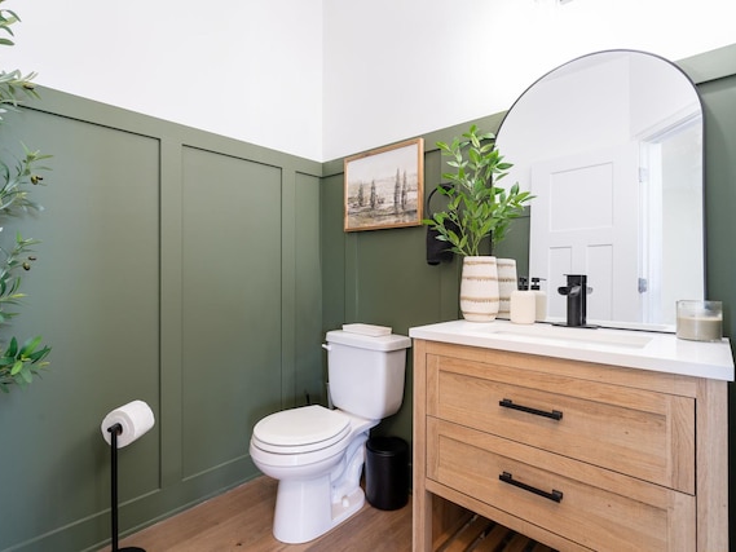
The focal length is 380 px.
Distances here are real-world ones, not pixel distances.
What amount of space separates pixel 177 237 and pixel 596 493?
1.82 metres

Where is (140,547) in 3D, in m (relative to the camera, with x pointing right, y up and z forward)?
(-0.91, -1.09, 1.51)

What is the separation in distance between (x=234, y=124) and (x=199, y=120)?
0.19 m

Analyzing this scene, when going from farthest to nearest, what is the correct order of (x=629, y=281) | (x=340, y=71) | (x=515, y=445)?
(x=340, y=71), (x=629, y=281), (x=515, y=445)

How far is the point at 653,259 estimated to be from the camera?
1317 mm

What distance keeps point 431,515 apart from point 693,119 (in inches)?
63.0

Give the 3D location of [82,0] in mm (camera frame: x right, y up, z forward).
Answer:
(-1124, 1083, 1480)

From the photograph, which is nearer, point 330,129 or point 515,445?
point 515,445

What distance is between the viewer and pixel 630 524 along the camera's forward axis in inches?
37.0

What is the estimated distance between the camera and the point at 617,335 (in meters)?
1.27

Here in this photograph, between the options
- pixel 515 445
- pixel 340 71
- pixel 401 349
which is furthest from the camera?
pixel 340 71

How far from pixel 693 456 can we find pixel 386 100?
1.94 meters

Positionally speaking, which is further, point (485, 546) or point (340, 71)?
point (340, 71)

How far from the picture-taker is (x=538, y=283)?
5.04 ft

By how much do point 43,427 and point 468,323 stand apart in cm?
167

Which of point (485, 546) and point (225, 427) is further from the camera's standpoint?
point (225, 427)

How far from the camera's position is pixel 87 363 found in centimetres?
151

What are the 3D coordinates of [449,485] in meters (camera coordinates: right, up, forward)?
(0.27, -0.69, 1.26)

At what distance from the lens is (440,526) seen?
1485 millimetres

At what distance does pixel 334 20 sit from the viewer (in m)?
2.32

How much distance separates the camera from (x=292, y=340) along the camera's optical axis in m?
2.23

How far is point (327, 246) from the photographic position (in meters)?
2.37

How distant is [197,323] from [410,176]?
129 cm
